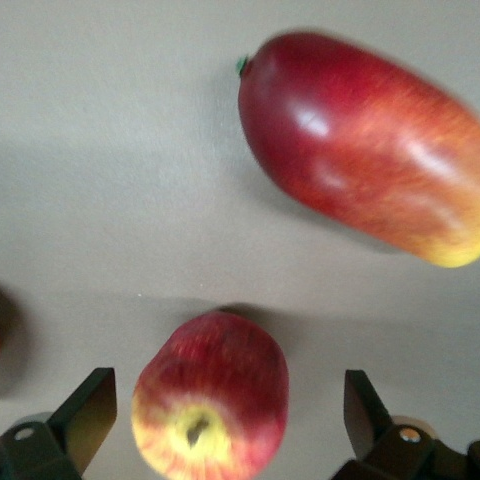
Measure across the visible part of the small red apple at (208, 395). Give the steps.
True size: about 6.5 cm
Edge pixels: (133, 395), (288, 395)
Apparent size = 288 - 133 = 155 px
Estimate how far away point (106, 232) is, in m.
0.211
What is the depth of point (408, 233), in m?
0.148
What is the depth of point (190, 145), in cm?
19.6
